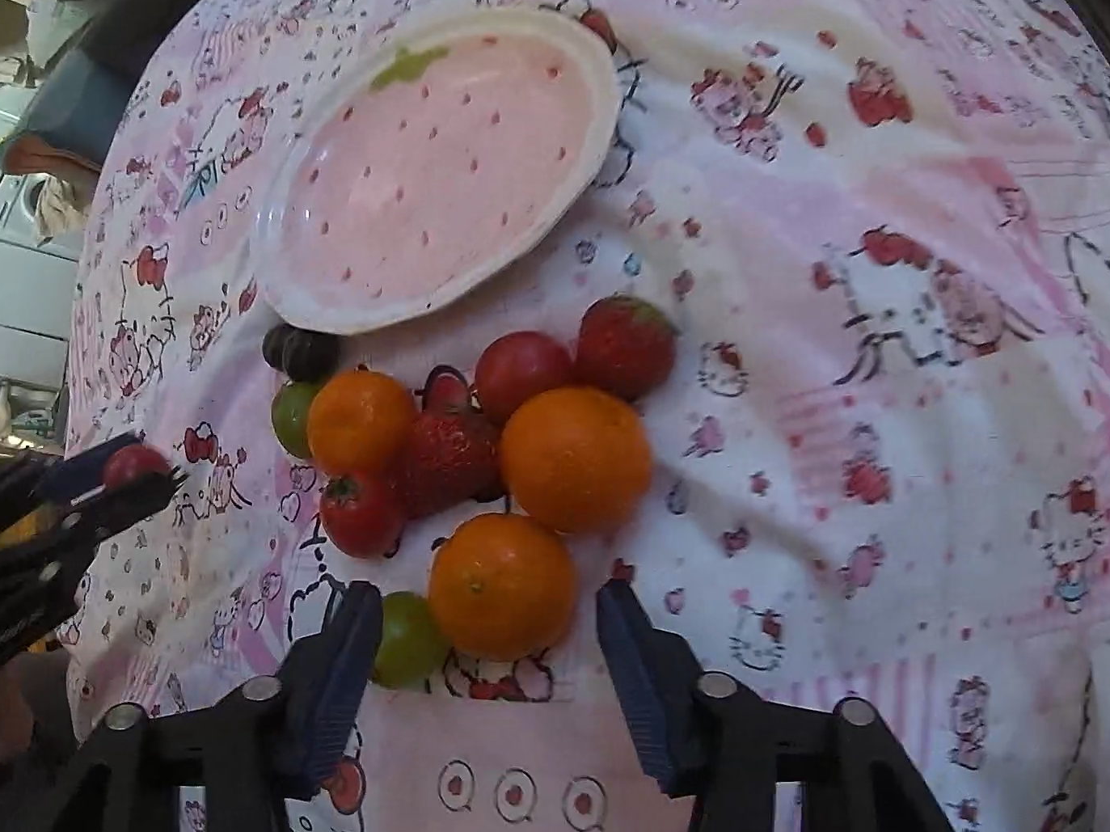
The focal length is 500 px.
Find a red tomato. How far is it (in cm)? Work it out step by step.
Location: (520, 366)
Edge pixels: (478, 394), (561, 344)
Size in the image = sqrt((561 - 478)**2 + (394 - 344)**2) = 97 px
Physical size ~ 3.1 cm
Depth = focal length * physical size / size in the image = 500 * 3.1 / 97 = 16.0 cm
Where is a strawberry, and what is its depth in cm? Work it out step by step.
Location: (628, 337)
Edge pixels: (580, 328), (673, 364)
Size in the image = sqrt((673 - 580)**2 + (364 - 328)**2) = 100 px
Physical size ~ 2.9 cm
Depth = focal length * physical size / size in the image = 500 * 2.9 / 100 = 14.5 cm
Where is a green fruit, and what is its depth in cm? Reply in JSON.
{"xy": [412, 648], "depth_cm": 14.3}
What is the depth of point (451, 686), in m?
0.155
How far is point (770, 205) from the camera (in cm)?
12.5
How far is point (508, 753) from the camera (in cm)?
13.8
